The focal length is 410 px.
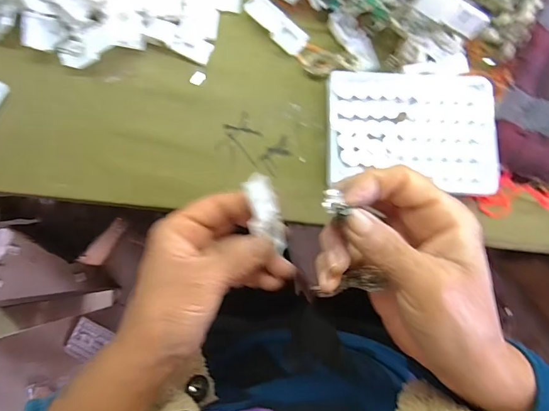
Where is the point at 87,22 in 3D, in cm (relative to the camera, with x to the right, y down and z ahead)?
(-15.3, -15.0, 32.0)

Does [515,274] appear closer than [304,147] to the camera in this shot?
No

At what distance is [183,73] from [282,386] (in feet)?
0.89

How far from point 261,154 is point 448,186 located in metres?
0.15

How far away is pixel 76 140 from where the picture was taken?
31.6 centimetres

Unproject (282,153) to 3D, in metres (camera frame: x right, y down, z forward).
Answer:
(0.005, -0.043, 0.336)

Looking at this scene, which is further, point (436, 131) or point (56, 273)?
point (56, 273)

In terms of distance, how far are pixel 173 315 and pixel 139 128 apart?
0.16m

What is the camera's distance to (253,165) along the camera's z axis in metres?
0.33

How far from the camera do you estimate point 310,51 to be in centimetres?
34.9

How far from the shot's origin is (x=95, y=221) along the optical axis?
2.814 ft

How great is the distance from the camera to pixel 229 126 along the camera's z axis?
1.095 feet

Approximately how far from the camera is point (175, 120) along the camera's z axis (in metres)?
0.33

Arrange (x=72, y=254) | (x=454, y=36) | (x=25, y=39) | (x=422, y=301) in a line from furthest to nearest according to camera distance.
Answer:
(x=72, y=254) > (x=454, y=36) > (x=25, y=39) > (x=422, y=301)

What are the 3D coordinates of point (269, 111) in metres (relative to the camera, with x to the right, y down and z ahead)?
(-0.005, -0.079, 0.340)

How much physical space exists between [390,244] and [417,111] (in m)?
0.16

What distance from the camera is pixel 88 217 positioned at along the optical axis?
845mm

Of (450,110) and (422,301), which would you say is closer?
(422,301)

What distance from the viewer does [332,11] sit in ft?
1.13

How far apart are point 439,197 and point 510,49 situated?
202 millimetres

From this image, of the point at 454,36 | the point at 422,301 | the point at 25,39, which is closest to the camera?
the point at 422,301

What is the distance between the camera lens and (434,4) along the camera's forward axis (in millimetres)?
325
